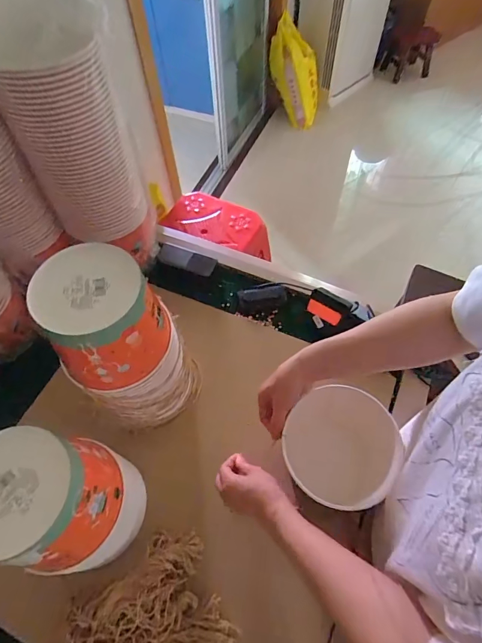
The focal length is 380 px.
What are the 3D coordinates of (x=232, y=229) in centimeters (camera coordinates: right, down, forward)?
(-2.6, -27.3, 112.1)

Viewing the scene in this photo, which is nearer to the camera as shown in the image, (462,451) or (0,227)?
(462,451)

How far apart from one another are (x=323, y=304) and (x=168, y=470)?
0.405 m

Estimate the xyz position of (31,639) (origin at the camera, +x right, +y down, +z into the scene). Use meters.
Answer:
(-0.286, 0.434, 0.517)

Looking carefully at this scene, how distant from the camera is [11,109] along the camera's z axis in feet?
1.741

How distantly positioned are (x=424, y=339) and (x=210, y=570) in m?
0.448

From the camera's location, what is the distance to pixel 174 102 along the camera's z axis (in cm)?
241.3

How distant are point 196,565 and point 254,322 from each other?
0.427m

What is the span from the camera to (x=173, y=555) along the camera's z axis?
54.4 cm

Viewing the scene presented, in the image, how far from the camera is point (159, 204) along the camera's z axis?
1.148 meters

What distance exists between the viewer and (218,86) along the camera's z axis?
6.830 ft

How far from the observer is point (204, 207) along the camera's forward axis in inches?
45.70

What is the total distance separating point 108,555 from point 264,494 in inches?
9.26

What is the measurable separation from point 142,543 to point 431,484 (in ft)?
1.364

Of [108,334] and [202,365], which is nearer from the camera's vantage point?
[108,334]

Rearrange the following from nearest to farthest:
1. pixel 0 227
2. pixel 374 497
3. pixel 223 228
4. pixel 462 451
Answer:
pixel 462 451
pixel 374 497
pixel 0 227
pixel 223 228

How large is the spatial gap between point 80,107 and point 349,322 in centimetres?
56.0

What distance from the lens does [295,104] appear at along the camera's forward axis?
2.383m

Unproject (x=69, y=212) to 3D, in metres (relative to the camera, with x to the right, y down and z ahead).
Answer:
(-0.307, -0.195, 0.678)

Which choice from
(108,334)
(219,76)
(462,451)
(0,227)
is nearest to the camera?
(462,451)

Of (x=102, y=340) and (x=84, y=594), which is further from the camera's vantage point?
(x=84, y=594)

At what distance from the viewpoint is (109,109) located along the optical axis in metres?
0.558

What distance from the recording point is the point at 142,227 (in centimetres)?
78.3
